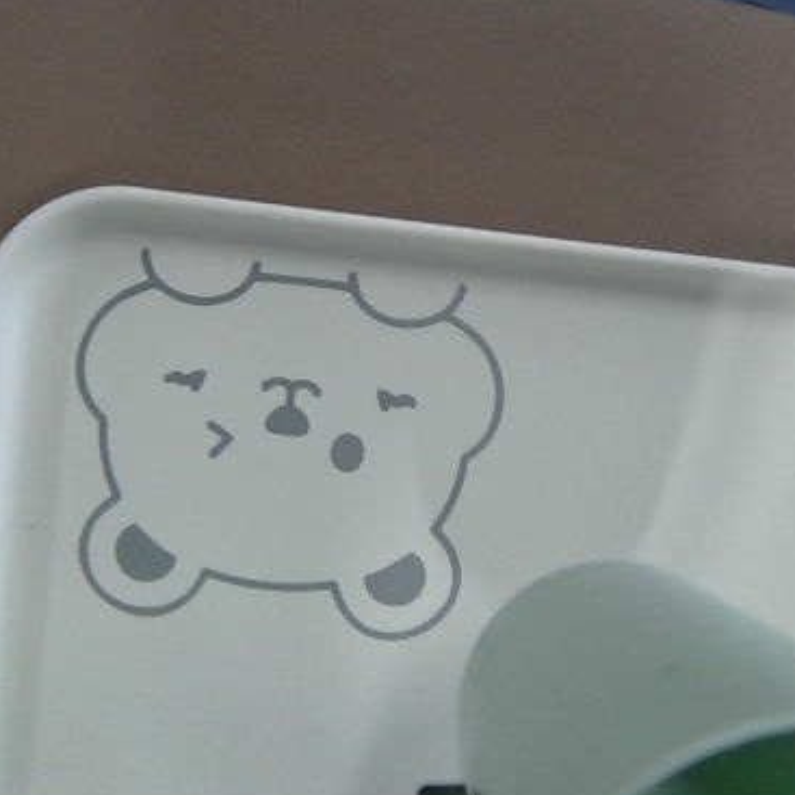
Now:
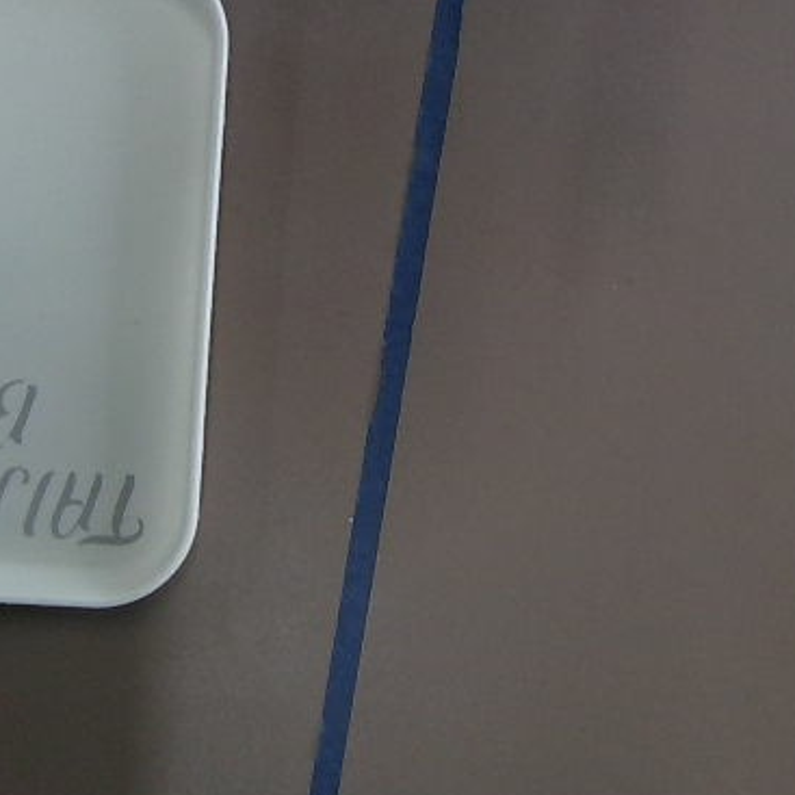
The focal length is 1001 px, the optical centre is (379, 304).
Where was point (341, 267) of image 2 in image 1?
out of view
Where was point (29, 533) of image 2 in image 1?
out of view
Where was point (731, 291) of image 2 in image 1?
out of view
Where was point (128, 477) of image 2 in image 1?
out of view
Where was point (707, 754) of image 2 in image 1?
out of view
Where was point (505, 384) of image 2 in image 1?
out of view
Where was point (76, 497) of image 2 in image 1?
out of view
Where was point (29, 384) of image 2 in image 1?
out of view
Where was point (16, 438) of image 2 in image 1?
out of view
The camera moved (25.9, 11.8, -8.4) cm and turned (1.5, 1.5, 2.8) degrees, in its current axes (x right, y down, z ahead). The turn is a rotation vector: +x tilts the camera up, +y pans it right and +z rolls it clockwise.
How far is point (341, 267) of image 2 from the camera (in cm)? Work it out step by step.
Same point in image 1: out of view, so can't triangulate
Estimated depth ≈ 35.2 cm
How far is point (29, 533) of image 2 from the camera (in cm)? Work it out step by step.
Same point in image 1: out of view, so can't triangulate
Estimated depth ≈ 34.9 cm
